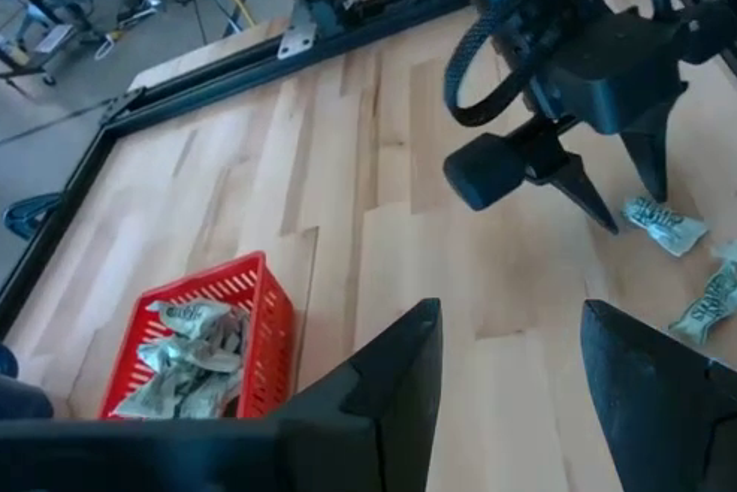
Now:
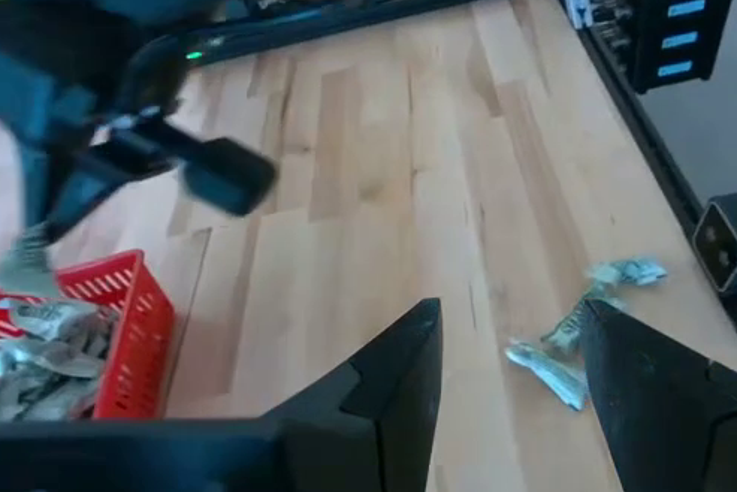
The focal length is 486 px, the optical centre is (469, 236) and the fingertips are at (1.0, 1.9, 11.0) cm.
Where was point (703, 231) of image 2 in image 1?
out of view
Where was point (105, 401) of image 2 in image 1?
[246, 393]
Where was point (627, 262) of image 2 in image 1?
out of view
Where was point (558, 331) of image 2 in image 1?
[687, 317]
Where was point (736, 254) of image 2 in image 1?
out of view
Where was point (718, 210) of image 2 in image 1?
out of view
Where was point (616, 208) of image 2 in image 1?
out of view
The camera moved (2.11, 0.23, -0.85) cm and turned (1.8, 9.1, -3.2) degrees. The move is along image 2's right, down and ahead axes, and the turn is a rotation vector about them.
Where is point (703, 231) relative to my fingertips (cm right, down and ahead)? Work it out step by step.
Same point in image 1: out of view, so can't triangulate
Estimated depth ≈ 29.5 cm
Right of the camera = (x − centre x) × depth ÷ focal length = (703 − 469) × 29.5 ÷ 486 = 14.2 cm
Down from the camera = (y − centre y) × depth ÷ focal length = (231 − 236) × 29.5 ÷ 486 = -0.3 cm
Offset = (right, down, depth) − fingertips = (14.2, -0.3, 29.5) − (1.0, 1.9, 11.0) = (13.2, -2.2, 18.5) cm
Between the fingers? no
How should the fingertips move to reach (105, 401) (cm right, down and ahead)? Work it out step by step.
Same point in image 1: (246, 393)
Lens distortion: small, but the point shifts too little to triangulate reliably
Estimated depth ≈ 26.1 cm
Right of the camera ≈ -19.8 cm
Down from the camera ≈ 9.0 cm
Offset = (right, down, depth) − fingertips = (-19.8, 9.0, 26.1) − (1.0, 1.9, 11.0) = (-20.8, 7.1, 15.1) cm
Between the fingers? no
